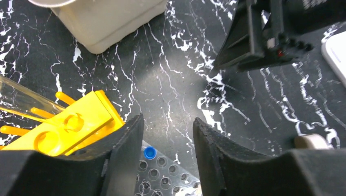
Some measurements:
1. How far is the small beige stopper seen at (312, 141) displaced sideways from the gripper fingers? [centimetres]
21.1 centimetres right
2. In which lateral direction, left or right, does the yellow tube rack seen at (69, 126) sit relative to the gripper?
left
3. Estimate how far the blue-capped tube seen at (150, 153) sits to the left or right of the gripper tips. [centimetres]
2.5 centimetres left
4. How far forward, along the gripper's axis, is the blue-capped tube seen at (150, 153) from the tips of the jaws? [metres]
0.022 metres
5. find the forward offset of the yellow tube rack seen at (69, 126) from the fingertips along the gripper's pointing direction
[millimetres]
12 millimetres
